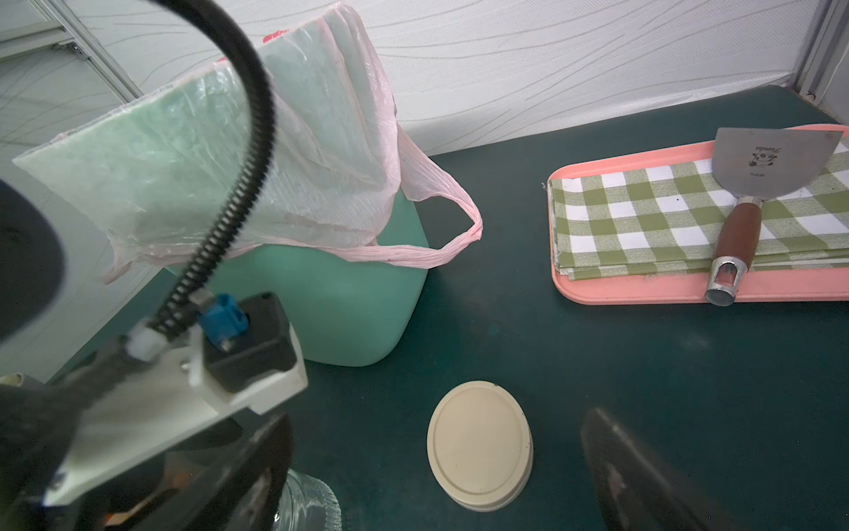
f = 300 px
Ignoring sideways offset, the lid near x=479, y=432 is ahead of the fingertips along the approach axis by 9 centimeters.
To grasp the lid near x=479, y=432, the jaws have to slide right.
